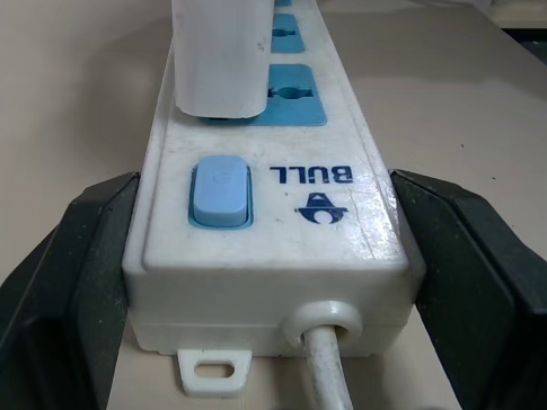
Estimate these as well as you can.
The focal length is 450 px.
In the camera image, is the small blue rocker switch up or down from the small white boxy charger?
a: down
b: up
a: down
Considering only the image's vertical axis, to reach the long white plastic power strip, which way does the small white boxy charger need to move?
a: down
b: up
a: down
